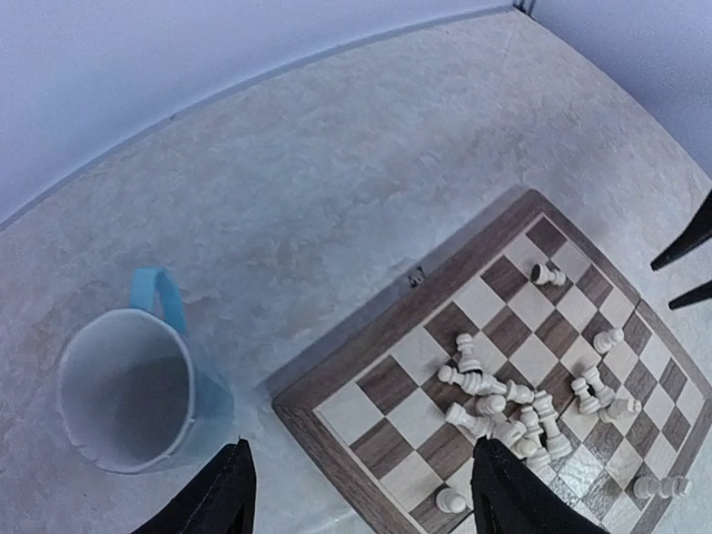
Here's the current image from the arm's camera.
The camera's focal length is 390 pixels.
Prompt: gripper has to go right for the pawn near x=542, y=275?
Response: yep

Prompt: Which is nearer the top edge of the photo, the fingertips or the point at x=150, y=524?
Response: the fingertips

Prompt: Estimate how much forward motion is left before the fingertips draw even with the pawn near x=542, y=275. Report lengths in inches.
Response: 7.2 inches

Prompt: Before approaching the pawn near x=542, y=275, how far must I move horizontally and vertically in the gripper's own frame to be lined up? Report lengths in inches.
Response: right 5.5 inches; down 1.6 inches

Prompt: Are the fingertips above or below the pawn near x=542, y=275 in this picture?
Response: below

